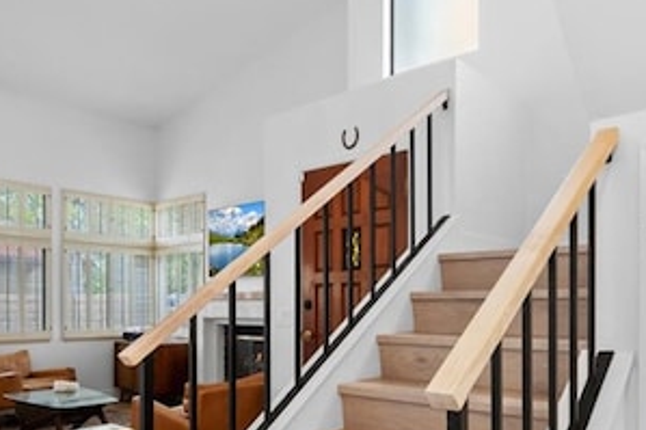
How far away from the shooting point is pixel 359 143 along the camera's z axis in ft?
13.5

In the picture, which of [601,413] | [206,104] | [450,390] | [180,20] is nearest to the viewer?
[450,390]

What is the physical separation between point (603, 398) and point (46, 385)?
6.53 metres

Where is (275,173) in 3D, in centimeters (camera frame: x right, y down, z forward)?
(-32, -27, 463)

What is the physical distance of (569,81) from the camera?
406 cm

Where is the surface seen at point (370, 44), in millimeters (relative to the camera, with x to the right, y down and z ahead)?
(445, -1409, 5424)

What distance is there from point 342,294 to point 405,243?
21.8 inches

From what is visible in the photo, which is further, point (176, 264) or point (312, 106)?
point (176, 264)

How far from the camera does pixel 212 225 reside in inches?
309

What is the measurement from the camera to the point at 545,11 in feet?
13.9

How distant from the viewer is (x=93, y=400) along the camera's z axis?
5.18 meters

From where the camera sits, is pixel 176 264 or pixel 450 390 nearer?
pixel 450 390

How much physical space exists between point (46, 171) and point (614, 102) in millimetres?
7412

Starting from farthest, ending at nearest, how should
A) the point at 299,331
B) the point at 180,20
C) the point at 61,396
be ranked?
the point at 180,20 → the point at 61,396 → the point at 299,331

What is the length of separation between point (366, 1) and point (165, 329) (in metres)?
4.27

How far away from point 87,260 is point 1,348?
148cm

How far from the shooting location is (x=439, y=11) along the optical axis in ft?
16.7

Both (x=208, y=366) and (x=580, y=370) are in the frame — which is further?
(x=208, y=366)

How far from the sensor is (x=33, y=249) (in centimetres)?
782

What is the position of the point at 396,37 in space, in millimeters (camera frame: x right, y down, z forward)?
(661, -1457, 5372)

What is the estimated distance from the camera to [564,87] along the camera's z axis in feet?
13.4

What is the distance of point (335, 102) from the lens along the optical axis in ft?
14.2

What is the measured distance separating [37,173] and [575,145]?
21.2 ft
